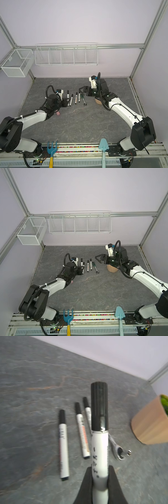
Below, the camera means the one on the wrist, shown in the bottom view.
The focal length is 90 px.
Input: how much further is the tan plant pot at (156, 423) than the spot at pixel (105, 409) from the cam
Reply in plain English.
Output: The tan plant pot at (156, 423) is farther by 16.8 cm.
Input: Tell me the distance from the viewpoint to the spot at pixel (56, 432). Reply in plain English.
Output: Approximately 21.8 cm.
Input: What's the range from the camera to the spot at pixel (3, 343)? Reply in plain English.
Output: I'd say 26.2 cm.
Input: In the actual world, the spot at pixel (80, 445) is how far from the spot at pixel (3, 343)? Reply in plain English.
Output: That's roughly 30.1 cm.
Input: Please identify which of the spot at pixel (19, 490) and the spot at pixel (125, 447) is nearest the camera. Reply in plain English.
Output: The nearer one is the spot at pixel (19, 490).
